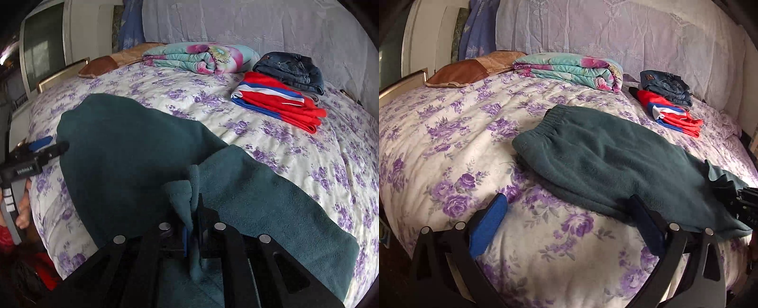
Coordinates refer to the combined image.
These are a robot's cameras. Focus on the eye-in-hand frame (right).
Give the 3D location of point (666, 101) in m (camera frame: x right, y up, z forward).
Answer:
(0.351, 0.190, 0.405)

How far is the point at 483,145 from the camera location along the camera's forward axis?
0.434 feet

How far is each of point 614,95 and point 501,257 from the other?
0.454 m

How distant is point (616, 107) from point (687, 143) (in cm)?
22.1

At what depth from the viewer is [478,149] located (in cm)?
12.6

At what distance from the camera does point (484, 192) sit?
0.307 ft

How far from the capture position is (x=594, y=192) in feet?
0.337

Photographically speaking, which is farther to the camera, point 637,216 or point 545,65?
point 545,65

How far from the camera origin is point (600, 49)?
683 millimetres

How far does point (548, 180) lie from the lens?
0.354 ft

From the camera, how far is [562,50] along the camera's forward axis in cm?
74.0

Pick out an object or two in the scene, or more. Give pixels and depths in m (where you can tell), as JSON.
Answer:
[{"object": "brown pillow", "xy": [471, 68], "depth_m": 0.373}, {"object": "elastic waistband", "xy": [549, 118], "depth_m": 0.157}, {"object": "pale lace cover", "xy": [615, 35]}, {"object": "folded floral quilt", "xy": [571, 68], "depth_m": 0.459}, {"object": "bed", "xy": [450, 147], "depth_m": 0.117}]

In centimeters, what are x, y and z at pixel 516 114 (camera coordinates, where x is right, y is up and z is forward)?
(-7.6, 6.0, 20.2)

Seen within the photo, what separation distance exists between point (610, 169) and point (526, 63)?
57.5 cm

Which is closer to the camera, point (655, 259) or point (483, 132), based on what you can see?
point (655, 259)

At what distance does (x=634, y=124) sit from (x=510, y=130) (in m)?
0.163

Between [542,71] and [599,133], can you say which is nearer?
[599,133]

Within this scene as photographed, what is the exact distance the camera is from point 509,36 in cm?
68.1
